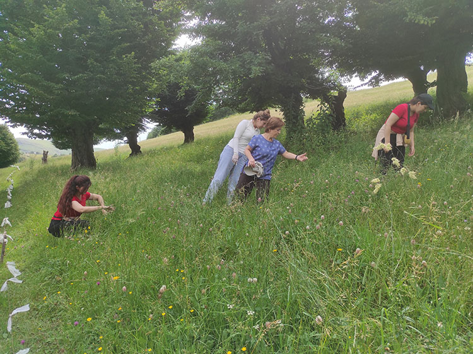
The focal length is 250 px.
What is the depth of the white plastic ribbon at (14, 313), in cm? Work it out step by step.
Edge pixels: (29, 304), (7, 331)
Physical size ≈ 19.3 cm
Size in the image = sqrt((29 - 7)^2 + (331 - 304)^2) = 35 px
Depth = focal length * physical size / size in the image = 250 * 19.3 / 35 = 137.9 cm
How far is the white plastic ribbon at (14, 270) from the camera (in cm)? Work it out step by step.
Edge pixels: (8, 261), (17, 276)
Physical size ≈ 12.4 cm
Size in the image = sqrt((17 - 8)^2 + (276 - 261)^2) = 17 px
Depth = focal length * physical size / size in the image = 250 * 12.4 / 17 = 182.4 cm
